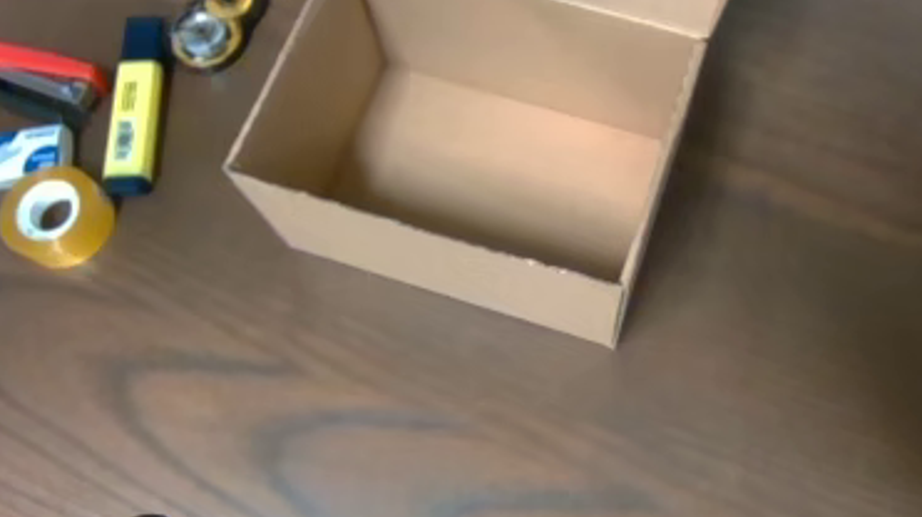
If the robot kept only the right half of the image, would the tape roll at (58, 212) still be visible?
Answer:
no
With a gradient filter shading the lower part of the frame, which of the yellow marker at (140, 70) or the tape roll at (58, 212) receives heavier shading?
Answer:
the tape roll
